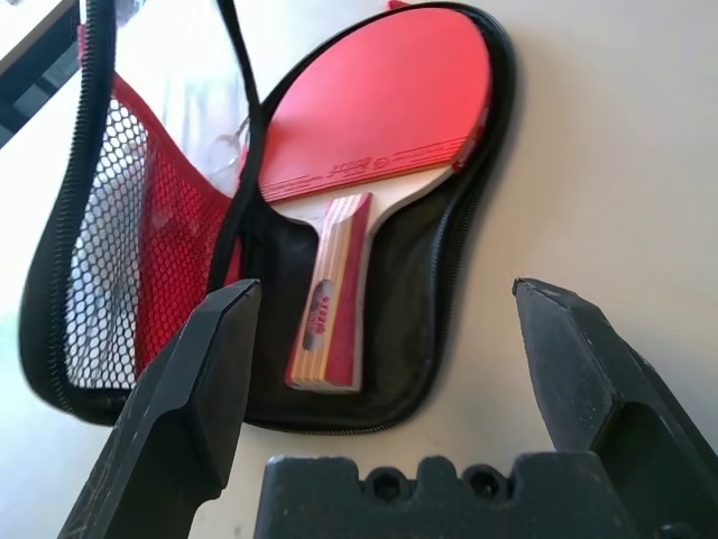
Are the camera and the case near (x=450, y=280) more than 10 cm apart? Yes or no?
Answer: Yes
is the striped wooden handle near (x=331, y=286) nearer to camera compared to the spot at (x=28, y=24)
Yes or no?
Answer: Yes
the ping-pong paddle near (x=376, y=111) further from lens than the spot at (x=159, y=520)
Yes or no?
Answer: Yes
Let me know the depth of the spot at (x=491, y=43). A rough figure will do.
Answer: About 24 cm
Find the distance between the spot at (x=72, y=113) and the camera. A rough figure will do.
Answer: About 54 cm
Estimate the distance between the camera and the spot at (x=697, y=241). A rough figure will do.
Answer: About 15 cm
